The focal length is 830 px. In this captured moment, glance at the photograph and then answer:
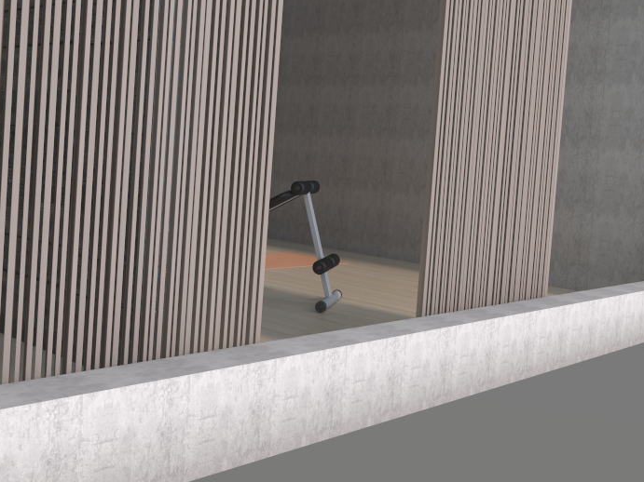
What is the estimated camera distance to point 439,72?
11.2ft

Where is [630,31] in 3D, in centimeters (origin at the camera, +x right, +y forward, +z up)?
(232, 608, 158)

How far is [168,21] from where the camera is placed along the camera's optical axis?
241 centimetres

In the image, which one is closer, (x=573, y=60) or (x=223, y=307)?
(x=223, y=307)

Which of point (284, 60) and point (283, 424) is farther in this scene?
point (284, 60)

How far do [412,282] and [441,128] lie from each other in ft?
9.67

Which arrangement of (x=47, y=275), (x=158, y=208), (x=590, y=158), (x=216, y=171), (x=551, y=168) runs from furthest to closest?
(x=590, y=158), (x=551, y=168), (x=47, y=275), (x=216, y=171), (x=158, y=208)

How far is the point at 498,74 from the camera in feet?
12.2

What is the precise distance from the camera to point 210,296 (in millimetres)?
2651

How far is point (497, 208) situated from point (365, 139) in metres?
4.13

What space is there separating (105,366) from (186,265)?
1.25 ft

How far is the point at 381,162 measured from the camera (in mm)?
7749

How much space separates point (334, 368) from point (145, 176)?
2.99 feet

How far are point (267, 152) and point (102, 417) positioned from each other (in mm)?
1032

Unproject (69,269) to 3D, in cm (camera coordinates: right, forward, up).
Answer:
(-69, 230, -8)

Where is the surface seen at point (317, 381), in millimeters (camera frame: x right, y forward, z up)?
(-14, 2742, -462)

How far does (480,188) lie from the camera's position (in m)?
3.74

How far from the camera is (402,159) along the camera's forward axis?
24.9 ft

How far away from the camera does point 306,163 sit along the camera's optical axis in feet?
27.6

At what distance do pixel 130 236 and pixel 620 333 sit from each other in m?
3.11

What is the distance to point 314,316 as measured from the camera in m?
4.67

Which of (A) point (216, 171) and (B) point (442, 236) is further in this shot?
(B) point (442, 236)

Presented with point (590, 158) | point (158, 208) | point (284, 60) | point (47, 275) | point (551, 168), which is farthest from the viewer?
point (284, 60)
